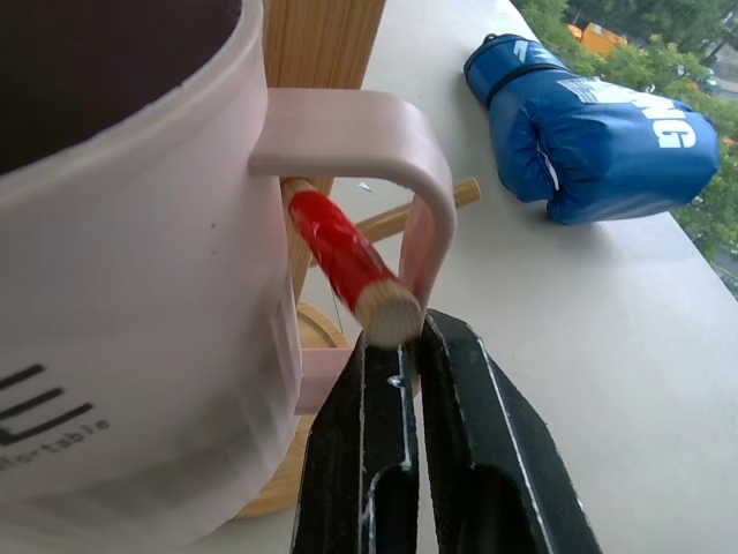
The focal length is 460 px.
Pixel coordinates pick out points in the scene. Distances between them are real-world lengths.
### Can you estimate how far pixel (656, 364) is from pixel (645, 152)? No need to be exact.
Approximately 16 cm.

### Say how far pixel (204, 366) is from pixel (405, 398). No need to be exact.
roughly 3 cm

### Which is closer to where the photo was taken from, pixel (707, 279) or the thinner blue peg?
This image doesn't seem to have a thinner blue peg in it.

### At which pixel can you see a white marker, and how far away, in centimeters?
I'd need a view that shows the white marker, and this one doesn't.

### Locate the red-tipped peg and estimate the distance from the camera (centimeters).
(344, 255), 7 cm

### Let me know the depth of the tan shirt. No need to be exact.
I can't answer that: there isn't a tan shirt in the photo.

